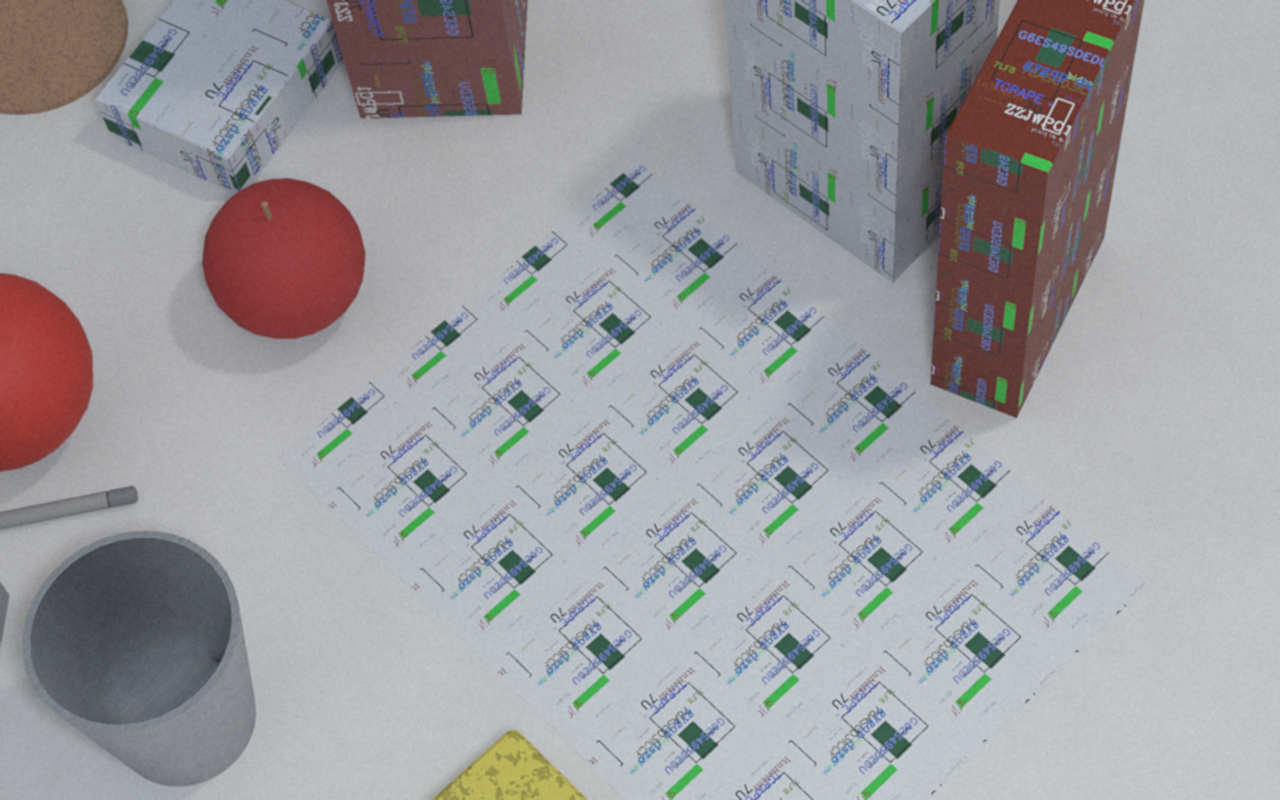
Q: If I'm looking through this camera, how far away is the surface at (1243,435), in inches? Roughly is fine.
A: about 40 inches
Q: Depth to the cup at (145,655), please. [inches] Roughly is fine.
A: about 39 inches
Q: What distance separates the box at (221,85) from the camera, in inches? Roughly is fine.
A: about 44 inches
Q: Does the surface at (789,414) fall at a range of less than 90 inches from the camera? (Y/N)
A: Y
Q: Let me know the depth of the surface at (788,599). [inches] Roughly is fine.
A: about 39 inches
